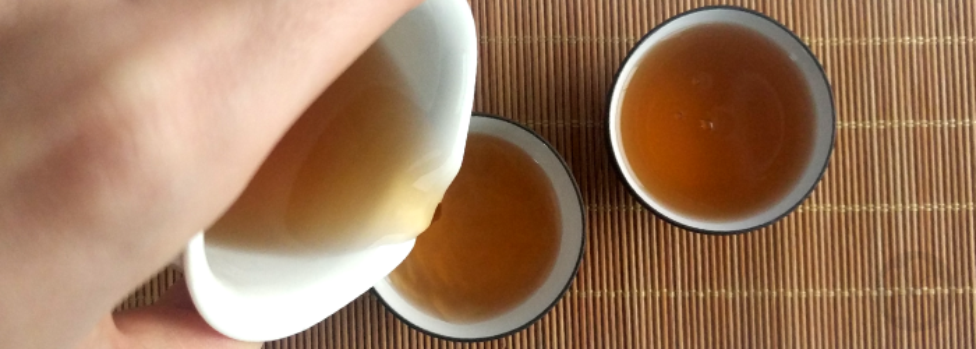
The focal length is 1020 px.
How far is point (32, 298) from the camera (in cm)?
17.0
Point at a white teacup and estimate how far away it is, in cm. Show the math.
Position in the image: (809, 78)
Edges: (653, 31), (806, 196)
Apparent size = √((806 − 653)² + (196 − 31)²) = 225 px
Real size ≈ 6.4 cm
Distance = focal length × real size ÷ apparent size = 1020 × 6.4 ÷ 225 = 29.0 cm
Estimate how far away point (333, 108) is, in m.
0.258
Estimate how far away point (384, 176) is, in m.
0.252
